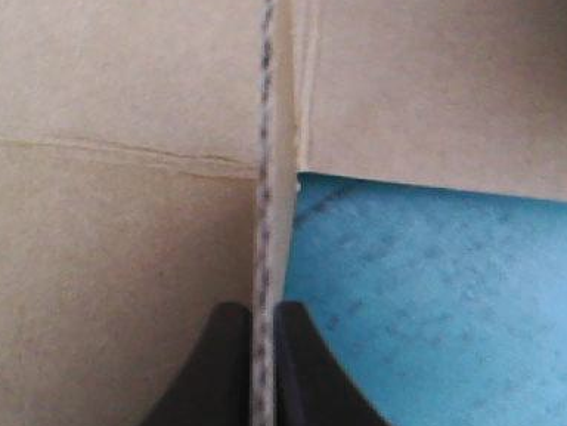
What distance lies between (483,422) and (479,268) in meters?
0.04

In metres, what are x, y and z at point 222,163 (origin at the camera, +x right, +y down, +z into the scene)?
(-0.016, -0.013, 0.187)

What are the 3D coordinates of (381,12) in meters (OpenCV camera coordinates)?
(0.026, -0.052, 0.189)

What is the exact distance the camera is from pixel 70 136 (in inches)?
7.40

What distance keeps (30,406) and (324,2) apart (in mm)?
128

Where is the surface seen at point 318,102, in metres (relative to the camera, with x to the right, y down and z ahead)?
(0.009, -0.029, 0.190)

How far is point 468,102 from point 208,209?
0.07 m

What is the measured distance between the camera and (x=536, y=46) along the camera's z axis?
18.9cm

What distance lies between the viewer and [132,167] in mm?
187

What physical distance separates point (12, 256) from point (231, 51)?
78mm

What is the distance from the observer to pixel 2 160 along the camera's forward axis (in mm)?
188

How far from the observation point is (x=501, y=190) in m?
0.19

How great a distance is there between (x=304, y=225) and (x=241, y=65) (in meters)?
0.04

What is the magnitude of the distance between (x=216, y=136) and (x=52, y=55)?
0.05 m

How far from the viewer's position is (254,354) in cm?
10.4

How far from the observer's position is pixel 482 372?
0.631ft

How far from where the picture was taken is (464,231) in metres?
0.19

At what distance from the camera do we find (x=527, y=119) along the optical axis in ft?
0.62
